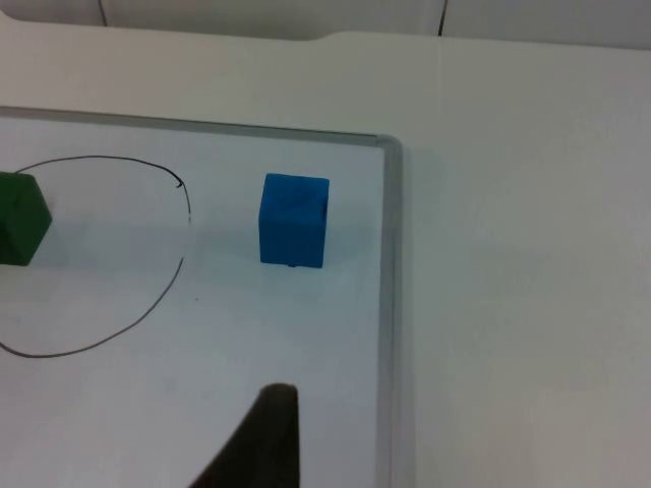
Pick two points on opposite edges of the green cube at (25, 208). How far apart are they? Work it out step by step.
True size ≈ 6.7 cm
Edges: (25, 174), (25, 264)
Size in the image = 264 - 174 = 90 px
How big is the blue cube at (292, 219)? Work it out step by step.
True size ≈ 6.7 cm
Edges: (288, 264), (296, 176)
Size in the image = √((296 - 288)² + (264 - 176)²) = 88 px
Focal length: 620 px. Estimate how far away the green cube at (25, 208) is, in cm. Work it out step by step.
Distance from the camera = focal length × true size / size in the image = 620 × 6.7 / 90 = 46.2 cm
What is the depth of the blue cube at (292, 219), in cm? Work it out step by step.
Distance from the camera = focal length × true size / size in the image = 620 × 6.7 / 88 = 47.2 cm
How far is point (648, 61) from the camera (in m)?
0.690
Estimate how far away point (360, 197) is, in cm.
53.2
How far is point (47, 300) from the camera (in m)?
0.452
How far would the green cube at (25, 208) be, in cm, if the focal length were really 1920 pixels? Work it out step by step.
Distance from the camera = focal length × true size / size in the image = 1920 × 6.7 / 90 = 142.9 cm
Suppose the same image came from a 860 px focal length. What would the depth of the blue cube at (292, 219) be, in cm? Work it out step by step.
Distance from the camera = focal length × true size / size in the image = 860 × 6.7 / 88 = 65.5 cm
